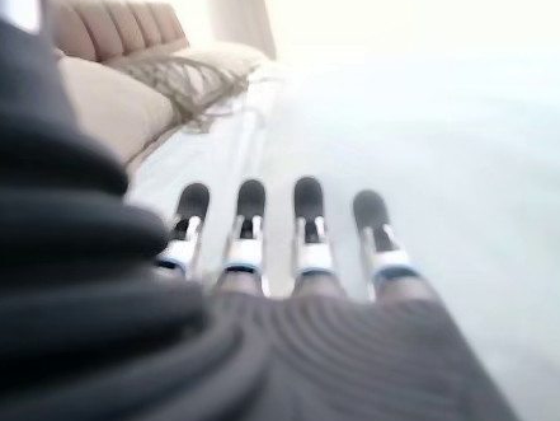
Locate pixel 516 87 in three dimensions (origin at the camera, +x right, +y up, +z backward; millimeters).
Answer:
(268, 142, -452)

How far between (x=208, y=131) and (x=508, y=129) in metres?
0.604

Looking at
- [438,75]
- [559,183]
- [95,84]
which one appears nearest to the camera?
[559,183]

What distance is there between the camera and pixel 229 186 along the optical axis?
559 millimetres

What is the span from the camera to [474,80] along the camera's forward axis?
495 mm

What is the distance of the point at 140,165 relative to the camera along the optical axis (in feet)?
2.362

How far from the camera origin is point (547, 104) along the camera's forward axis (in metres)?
0.409

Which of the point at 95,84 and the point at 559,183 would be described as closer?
the point at 559,183

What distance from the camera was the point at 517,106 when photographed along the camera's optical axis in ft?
1.393

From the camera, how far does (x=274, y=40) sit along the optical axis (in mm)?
2858

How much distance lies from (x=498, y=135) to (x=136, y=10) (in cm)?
156.4

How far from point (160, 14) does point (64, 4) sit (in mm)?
673

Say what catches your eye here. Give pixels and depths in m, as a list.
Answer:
- padded headboard (112, 23): 1.325 m

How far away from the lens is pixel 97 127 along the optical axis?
2.297ft

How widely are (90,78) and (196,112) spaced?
0.872 feet

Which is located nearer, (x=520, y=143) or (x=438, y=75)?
(x=520, y=143)

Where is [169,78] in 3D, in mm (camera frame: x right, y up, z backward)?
(-305, 367, -1018)

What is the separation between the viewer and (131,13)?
146.8 cm
